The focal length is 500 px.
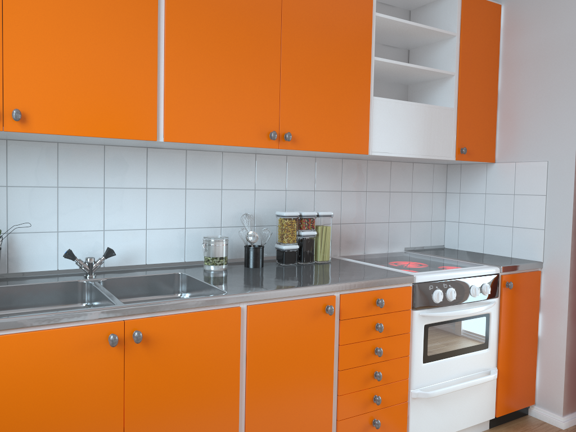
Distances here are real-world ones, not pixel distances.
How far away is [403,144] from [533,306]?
1139 millimetres

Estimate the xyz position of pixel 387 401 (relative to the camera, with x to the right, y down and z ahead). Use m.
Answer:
(0.50, 0.84, 2.18)

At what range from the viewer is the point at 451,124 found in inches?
109

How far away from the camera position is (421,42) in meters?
2.89

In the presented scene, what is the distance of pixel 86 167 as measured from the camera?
2124 millimetres

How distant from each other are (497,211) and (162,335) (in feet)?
7.18

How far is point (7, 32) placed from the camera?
163 cm

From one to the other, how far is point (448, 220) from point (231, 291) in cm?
196

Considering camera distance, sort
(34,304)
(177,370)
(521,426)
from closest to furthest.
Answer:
(177,370)
(34,304)
(521,426)

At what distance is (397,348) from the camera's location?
2191 millimetres

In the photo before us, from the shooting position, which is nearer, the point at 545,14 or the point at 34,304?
the point at 34,304

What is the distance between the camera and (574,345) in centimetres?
266

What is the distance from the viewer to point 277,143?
7.17ft

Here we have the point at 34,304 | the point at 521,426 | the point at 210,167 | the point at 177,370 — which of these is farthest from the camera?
the point at 521,426

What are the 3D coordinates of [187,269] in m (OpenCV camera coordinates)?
(-0.39, 0.27, 2.25)

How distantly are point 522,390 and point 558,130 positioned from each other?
141 centimetres

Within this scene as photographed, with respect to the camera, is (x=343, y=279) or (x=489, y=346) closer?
(x=343, y=279)

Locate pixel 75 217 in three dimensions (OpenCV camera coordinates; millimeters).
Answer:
(-836, 29, 2111)

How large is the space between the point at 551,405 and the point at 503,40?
2069mm

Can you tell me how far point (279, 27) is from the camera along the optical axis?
7.08 ft

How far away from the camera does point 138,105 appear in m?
1.87

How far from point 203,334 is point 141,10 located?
3.95ft
